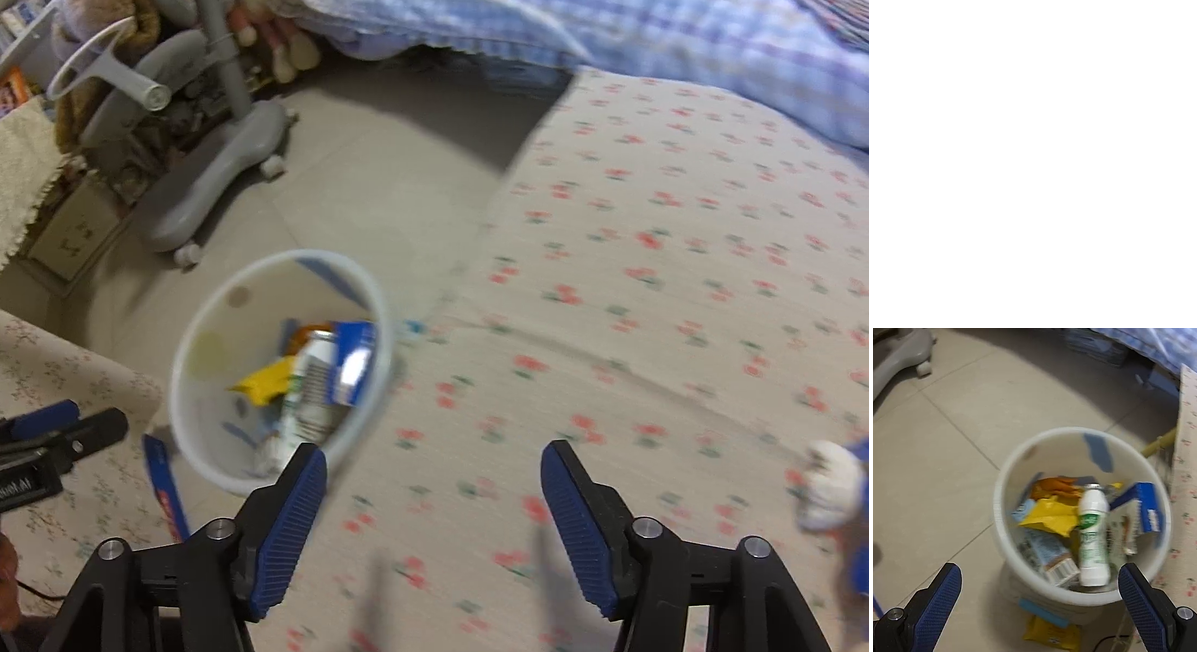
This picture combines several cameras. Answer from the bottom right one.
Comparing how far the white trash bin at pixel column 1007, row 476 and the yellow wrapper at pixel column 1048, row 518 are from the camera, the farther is the yellow wrapper.
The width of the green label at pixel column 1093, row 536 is 3 cm.
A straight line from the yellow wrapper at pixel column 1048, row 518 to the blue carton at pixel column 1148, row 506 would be 11 cm long.
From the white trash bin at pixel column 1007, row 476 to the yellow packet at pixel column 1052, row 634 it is 34 cm.
